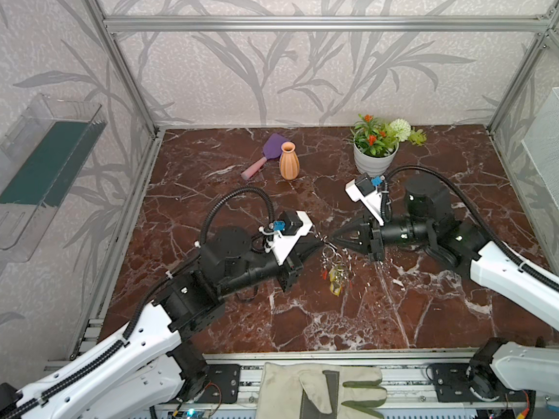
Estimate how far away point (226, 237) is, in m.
0.533
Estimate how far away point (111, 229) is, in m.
1.033
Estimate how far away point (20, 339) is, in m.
0.722
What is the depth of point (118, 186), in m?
1.076
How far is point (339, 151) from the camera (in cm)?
116.8
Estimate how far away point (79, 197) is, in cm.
89.6
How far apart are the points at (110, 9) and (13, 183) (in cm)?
51.4
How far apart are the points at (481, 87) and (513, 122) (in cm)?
16.1
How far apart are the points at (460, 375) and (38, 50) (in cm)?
112.5
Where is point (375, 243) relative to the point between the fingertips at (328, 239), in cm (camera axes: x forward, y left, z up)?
-5.9, -7.9, 0.6
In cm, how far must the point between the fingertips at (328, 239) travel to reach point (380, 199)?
12.7
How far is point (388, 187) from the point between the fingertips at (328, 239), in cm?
15.1
